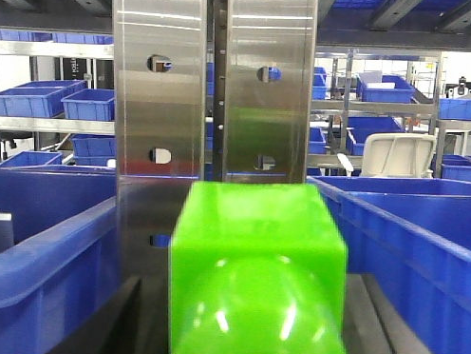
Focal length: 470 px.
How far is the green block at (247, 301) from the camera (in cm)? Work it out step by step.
Actual size ≈ 3.3 cm
Endpoints: (169, 301), (344, 301)
Apparent size = 344 - 169 = 175 px
Distance from the camera = focal length · actual size / apparent size = 470 · 3.3 / 175 = 8.9 cm
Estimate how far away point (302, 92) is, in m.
0.275
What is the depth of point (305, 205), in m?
0.104
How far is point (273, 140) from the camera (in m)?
0.269
